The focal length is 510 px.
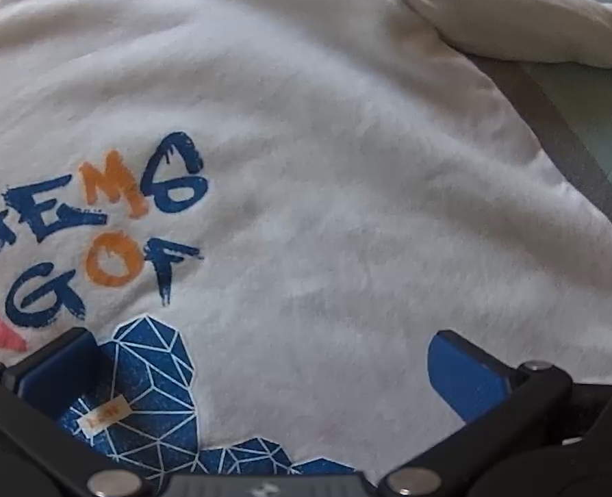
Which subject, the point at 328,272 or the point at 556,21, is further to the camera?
the point at 556,21

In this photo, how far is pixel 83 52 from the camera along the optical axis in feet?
0.52

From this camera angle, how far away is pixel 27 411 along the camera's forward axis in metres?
0.07

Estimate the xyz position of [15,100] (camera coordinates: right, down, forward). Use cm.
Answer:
(-9.9, -4.9, 14.8)

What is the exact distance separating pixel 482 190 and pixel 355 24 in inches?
3.41

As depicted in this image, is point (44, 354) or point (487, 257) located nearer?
point (44, 354)

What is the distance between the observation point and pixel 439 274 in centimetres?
18.3

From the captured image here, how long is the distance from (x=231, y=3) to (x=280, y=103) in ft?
0.16

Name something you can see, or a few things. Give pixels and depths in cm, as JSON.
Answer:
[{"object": "shirt", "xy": [270, 108], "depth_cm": 17.6}]

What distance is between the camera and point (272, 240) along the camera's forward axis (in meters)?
0.17

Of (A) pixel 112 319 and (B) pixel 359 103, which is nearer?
(A) pixel 112 319

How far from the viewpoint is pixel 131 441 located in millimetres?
136

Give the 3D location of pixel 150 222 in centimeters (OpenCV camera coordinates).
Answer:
(-4.8, -0.8, 15.4)

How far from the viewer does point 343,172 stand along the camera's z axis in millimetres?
179

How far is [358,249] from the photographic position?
0.17m

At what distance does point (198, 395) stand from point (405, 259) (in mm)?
85

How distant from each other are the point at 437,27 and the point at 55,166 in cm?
16.9

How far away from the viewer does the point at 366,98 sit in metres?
0.19
